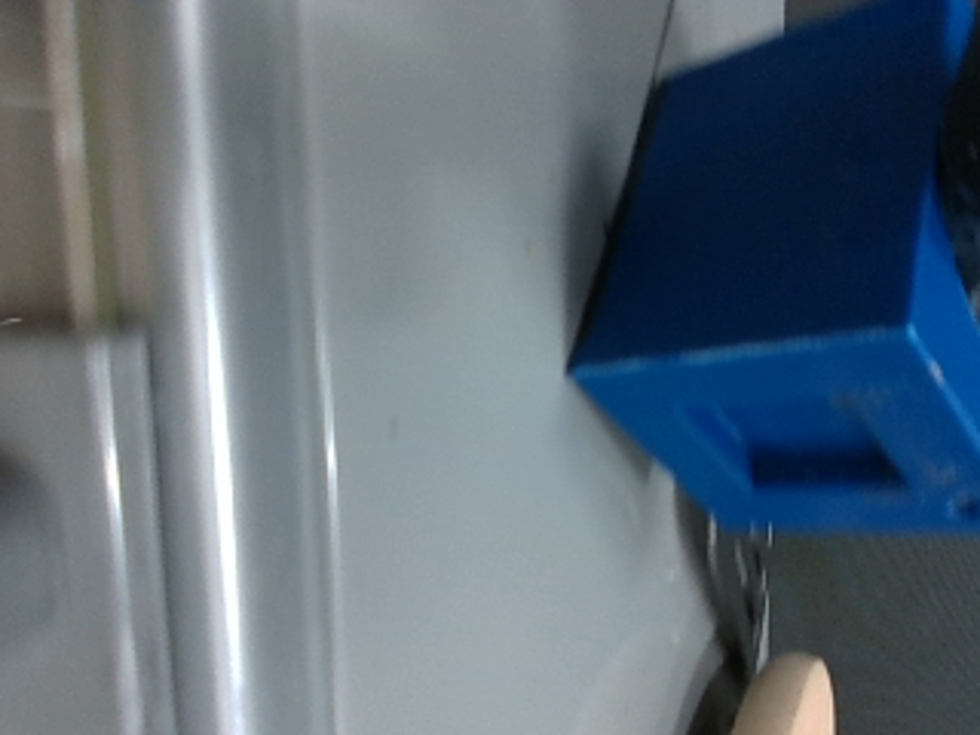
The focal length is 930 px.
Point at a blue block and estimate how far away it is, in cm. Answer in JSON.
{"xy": [813, 261], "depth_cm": 9.6}
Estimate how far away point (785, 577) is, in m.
0.379
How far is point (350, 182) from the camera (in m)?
0.074
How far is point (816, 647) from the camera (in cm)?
37.7
